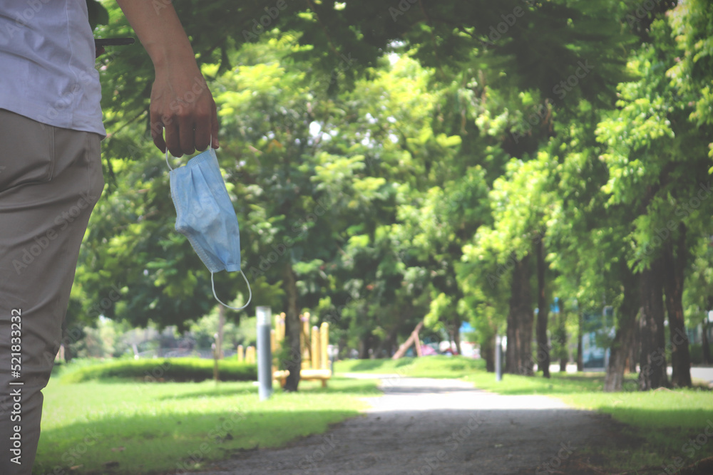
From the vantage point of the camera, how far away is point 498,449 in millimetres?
6742

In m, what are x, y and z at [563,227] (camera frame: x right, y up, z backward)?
(4.21, 0.20, -16.11)

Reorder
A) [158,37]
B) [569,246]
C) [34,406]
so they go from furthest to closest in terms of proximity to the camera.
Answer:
[569,246] > [158,37] > [34,406]

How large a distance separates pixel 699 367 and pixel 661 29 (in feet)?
81.8

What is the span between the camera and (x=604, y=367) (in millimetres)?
39875

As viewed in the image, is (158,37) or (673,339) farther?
(673,339)

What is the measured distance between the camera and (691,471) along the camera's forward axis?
4.40 m

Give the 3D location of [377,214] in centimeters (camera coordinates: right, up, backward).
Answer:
(44, 48, -1675)

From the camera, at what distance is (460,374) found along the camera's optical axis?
32.7 m

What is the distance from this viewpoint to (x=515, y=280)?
2356cm

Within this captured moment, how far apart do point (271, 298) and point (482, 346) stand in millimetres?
17145

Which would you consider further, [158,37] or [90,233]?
[90,233]

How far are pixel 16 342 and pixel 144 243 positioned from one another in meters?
13.8

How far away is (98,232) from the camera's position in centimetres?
1484

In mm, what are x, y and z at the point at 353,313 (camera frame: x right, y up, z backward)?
(-180, -4279, -44469)

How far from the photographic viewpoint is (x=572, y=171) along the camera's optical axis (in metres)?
15.0

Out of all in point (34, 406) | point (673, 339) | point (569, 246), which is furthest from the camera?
point (569, 246)

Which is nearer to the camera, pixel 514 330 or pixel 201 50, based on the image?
pixel 201 50

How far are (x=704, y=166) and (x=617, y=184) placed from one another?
1.35 meters

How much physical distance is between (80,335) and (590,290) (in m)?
36.5

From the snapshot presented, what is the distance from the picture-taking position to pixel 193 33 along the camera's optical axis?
636 cm

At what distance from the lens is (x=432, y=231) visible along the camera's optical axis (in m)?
24.9

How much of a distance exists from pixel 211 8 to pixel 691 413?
6224 mm
